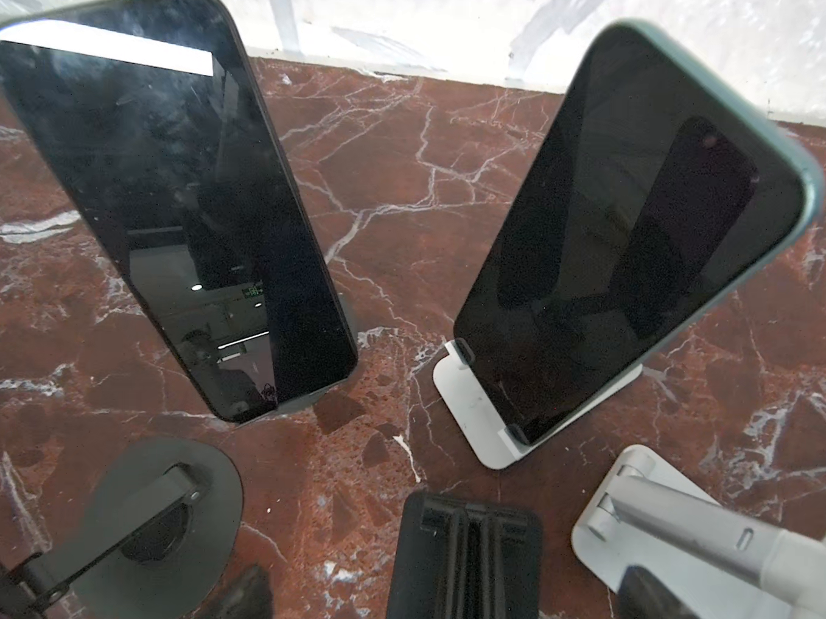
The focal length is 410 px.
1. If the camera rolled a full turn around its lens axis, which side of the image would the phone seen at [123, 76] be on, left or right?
left
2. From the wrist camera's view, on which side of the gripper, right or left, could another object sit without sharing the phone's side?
right
